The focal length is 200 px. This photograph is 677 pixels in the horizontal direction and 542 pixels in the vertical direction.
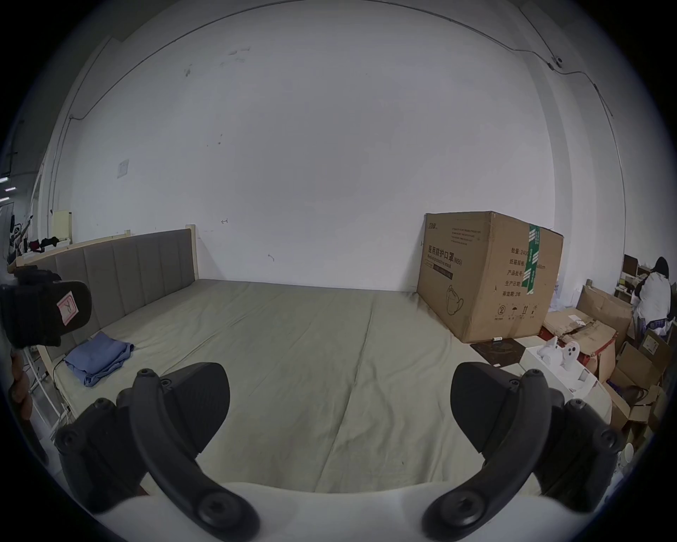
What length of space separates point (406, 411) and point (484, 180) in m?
1.400

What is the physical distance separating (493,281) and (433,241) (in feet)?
1.542

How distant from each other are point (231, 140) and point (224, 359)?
4.132ft

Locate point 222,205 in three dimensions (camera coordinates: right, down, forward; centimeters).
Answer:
(-73.7, -41.7, 109.7)

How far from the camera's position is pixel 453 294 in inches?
30.04

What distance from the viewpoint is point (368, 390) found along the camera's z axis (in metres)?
0.433

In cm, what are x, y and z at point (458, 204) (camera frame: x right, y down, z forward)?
(75.8, -41.9, 107.4)

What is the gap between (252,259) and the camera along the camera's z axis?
46.52 inches

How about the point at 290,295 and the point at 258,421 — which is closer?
the point at 258,421

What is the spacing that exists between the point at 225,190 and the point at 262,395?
1.182 meters

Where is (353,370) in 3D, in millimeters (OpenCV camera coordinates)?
(40, 272, 505)

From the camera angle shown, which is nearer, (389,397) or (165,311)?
(389,397)

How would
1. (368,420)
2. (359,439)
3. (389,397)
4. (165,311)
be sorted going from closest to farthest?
1. (359,439)
2. (368,420)
3. (389,397)
4. (165,311)

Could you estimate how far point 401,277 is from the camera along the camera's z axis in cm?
120.1

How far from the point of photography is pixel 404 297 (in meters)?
1.084

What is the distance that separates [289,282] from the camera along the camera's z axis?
1.217 m

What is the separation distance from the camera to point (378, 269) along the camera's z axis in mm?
1189

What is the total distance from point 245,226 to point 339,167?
0.662 m

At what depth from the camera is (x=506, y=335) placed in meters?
0.623

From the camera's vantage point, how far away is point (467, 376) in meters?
0.070

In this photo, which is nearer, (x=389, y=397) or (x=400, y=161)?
(x=389, y=397)

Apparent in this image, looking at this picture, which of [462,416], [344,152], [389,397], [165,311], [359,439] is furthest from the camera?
[344,152]

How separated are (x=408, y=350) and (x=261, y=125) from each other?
141.4 centimetres
